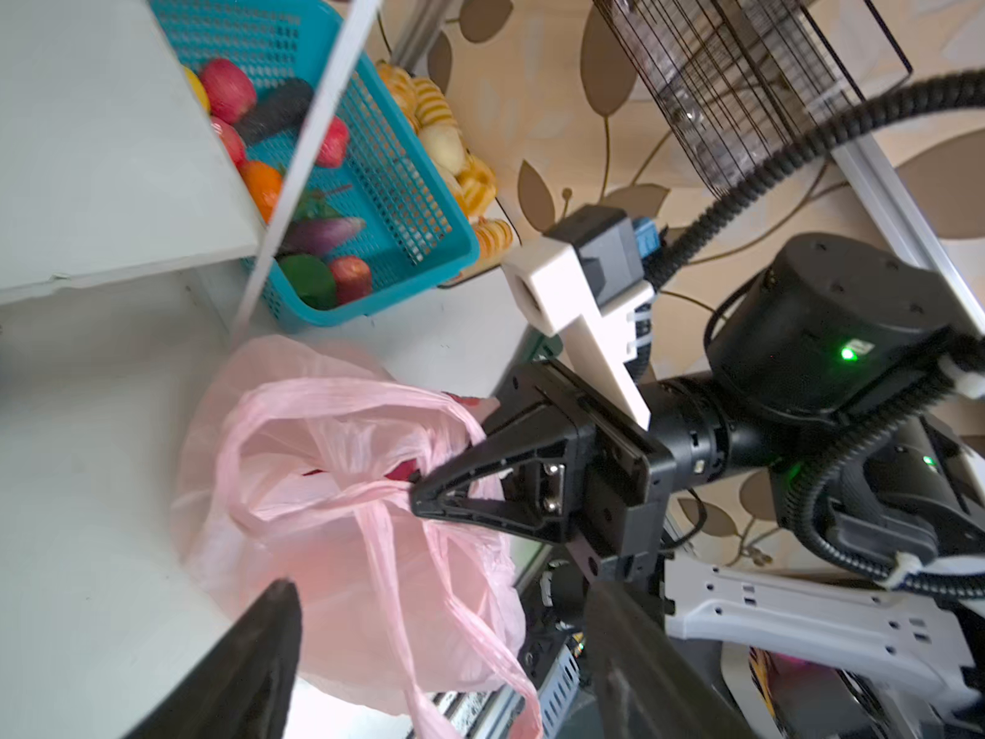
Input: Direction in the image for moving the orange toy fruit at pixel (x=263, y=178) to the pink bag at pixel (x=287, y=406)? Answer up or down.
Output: down
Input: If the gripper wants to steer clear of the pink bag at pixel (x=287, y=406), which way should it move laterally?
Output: right
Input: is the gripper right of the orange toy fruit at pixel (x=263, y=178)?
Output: yes
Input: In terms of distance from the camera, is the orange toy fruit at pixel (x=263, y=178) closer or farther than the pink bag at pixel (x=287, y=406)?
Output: farther
